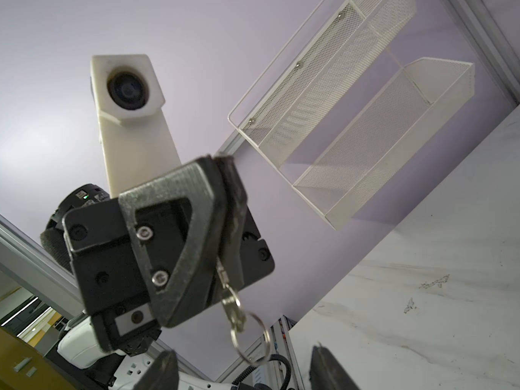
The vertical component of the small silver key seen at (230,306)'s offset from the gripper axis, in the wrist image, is 1.7 cm up.
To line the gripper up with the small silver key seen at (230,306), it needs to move 0.3 cm to the left.
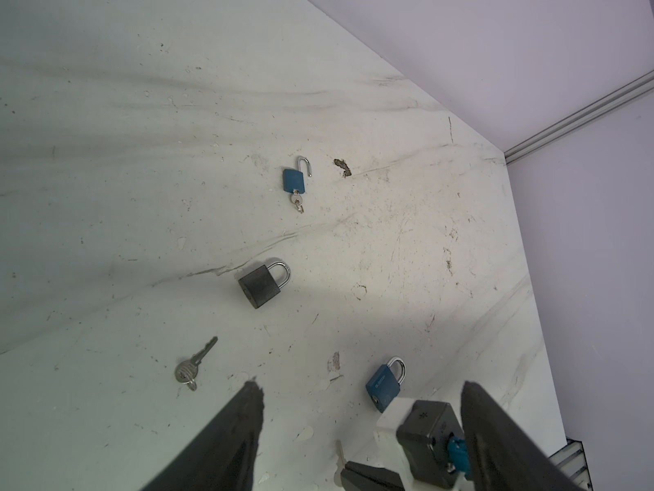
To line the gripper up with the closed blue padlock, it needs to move 2.4 cm to the right.
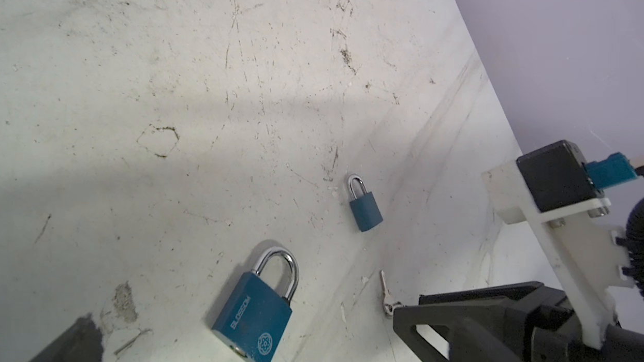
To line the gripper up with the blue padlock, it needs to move 1.2 cm to the left.
